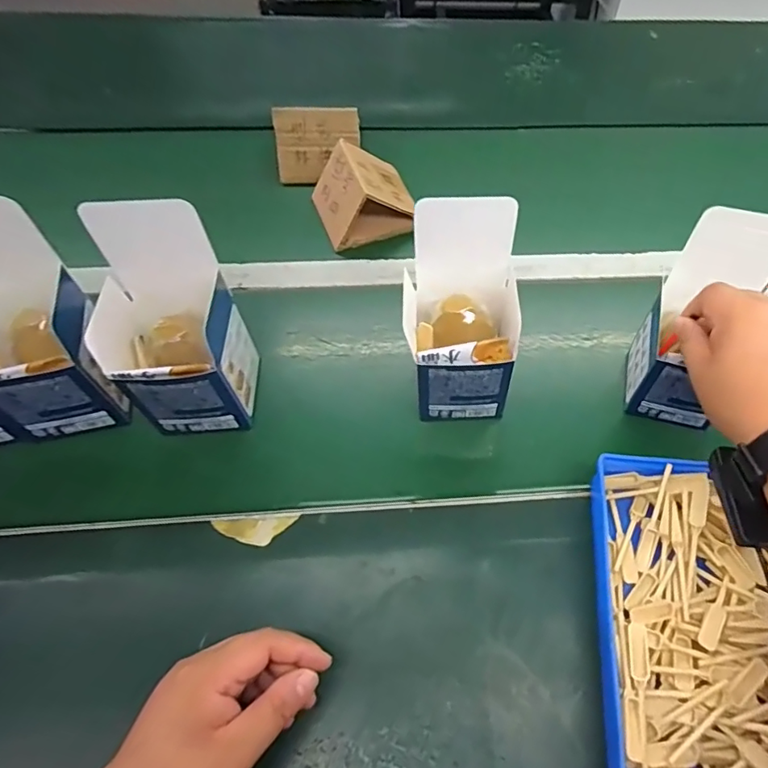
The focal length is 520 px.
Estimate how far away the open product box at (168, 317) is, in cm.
43.3
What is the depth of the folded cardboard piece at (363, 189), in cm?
61.9
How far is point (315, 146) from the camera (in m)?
0.652
